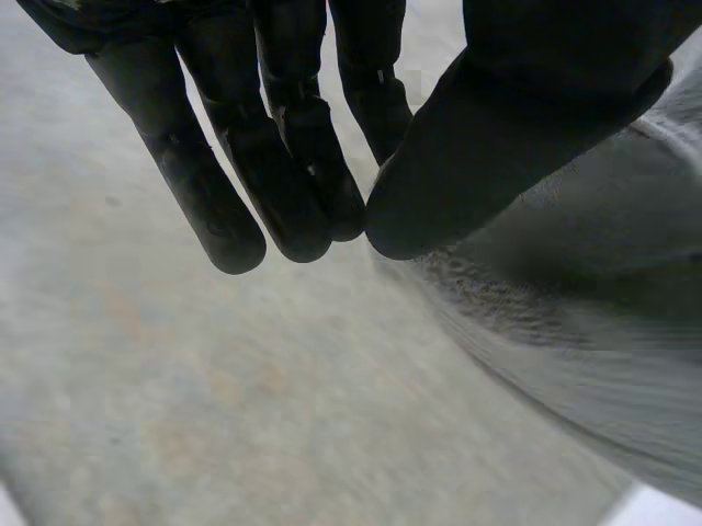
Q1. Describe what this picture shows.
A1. A black hand-like gripper hangs from the top of the view over a light grey, mottled surface, with a large, blurry dark grey object on the right.

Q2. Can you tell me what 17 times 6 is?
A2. It's 102.

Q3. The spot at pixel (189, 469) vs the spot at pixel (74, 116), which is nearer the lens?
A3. spot at pixel (189, 469)

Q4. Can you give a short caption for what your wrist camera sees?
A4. Black robotic fingers reaching down over a pale, mottled surface beside a blurry grey object.

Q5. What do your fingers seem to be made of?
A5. They look like smooth black plastic or rubber.

